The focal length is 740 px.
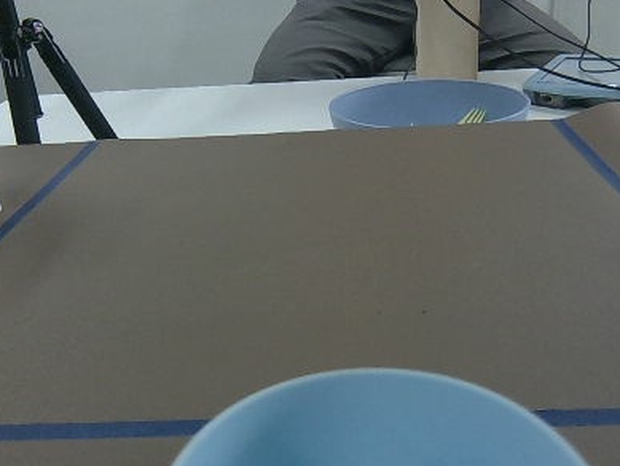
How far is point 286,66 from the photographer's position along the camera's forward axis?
134.1 cm

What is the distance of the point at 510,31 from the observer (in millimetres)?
1432

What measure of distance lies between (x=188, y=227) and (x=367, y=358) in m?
0.190

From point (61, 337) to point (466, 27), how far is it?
37.76 inches

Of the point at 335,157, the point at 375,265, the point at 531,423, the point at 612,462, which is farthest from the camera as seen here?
the point at 335,157

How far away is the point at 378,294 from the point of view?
376 millimetres

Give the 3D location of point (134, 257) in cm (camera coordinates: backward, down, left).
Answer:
(-43.5, 1.5, 10.2)

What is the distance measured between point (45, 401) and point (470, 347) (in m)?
0.184

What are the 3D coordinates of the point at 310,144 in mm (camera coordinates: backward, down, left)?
(-616, -73, 0)

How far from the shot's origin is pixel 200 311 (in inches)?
14.59

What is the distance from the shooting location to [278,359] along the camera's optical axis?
12.88 inches

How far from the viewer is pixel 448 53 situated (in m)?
1.184

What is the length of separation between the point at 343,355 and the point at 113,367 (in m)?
0.102

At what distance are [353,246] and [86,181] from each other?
0.242 m

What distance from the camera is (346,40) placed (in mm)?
1401

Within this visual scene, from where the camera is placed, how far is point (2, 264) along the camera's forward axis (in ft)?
1.435

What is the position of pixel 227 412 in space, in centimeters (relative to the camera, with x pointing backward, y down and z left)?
(-16.0, 3.9, 1.8)

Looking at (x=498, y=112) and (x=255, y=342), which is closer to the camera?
(x=255, y=342)

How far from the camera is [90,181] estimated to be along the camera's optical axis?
566 mm

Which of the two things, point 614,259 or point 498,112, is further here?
point 498,112

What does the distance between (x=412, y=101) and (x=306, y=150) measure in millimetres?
247

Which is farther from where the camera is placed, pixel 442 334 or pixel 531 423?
pixel 442 334

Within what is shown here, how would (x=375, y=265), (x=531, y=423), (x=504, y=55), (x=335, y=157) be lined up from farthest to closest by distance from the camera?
(x=504, y=55) > (x=335, y=157) > (x=375, y=265) > (x=531, y=423)
